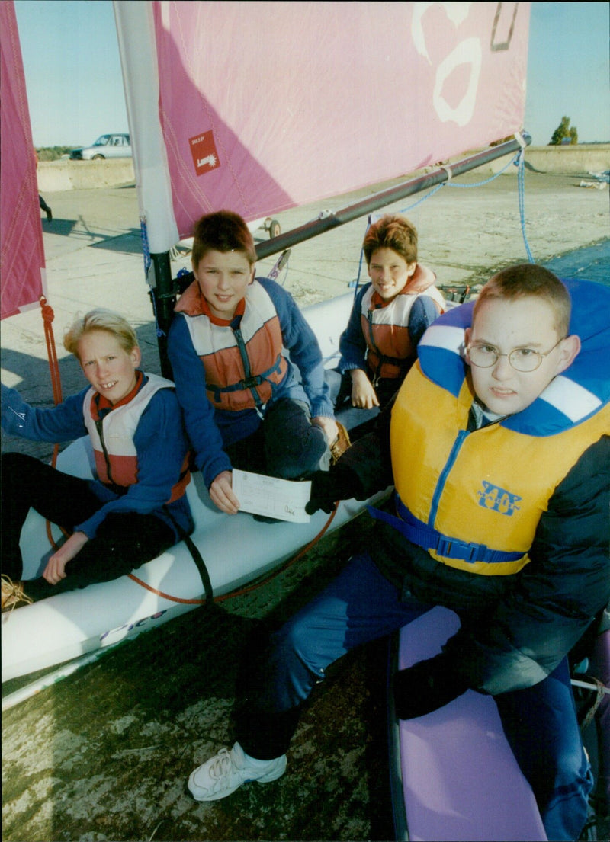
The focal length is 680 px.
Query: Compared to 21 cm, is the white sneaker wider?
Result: No.
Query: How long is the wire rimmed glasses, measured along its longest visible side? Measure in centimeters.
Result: 15 cm.
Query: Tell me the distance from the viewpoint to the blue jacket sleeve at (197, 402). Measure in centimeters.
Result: 164 cm.
